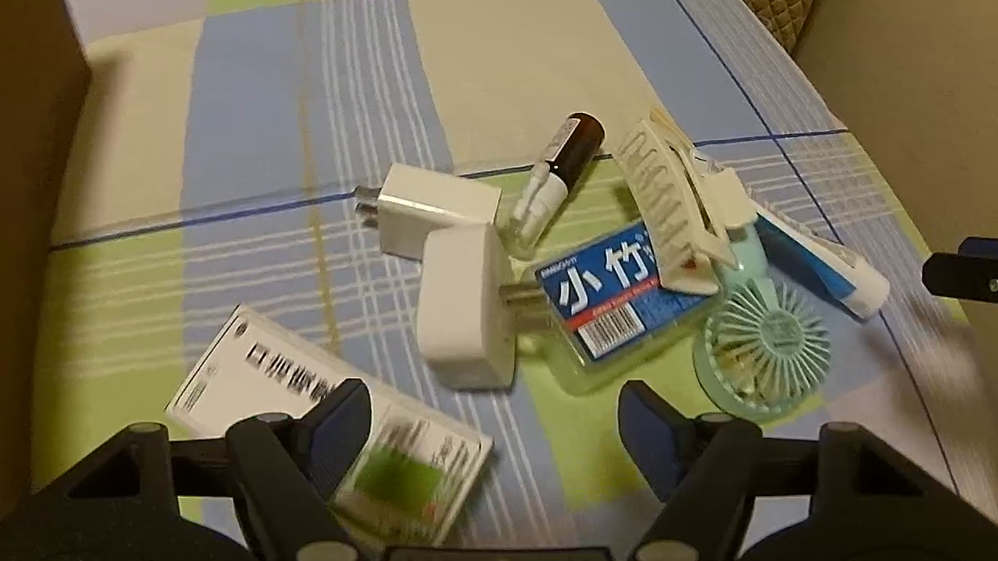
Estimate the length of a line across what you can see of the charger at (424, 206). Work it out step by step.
Real size ~ 4.3 cm
Edges: (413, 259), (432, 170)
Size in the image = sqrt((432 - 413)**2 + (259 - 170)**2) = 91 px
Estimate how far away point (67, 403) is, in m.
0.20
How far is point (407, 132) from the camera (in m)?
0.31
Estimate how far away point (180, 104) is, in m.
0.30
